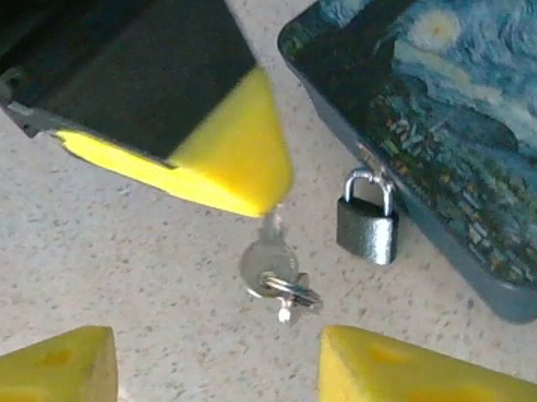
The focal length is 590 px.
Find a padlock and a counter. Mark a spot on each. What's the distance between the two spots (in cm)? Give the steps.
Padlock: pixel (369, 216), depth ~ 29.1 cm
Counter: pixel (102, 269), depth ~ 37.7 cm
Gap across the image ~ 15.4 cm
Depth gap = 37.7 - 29.1 = 8.6 cm
Distance = sqrt(gap across the image**2 + depth gap**2) = sqrt(15.4**2 + 8.6**2) = 17.6 cm
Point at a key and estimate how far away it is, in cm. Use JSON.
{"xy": [266, 249], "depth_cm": 16.7}
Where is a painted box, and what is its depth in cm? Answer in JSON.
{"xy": [506, 72], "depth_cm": 24.9}
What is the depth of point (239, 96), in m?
0.15
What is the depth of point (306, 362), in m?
0.30
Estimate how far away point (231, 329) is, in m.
0.32
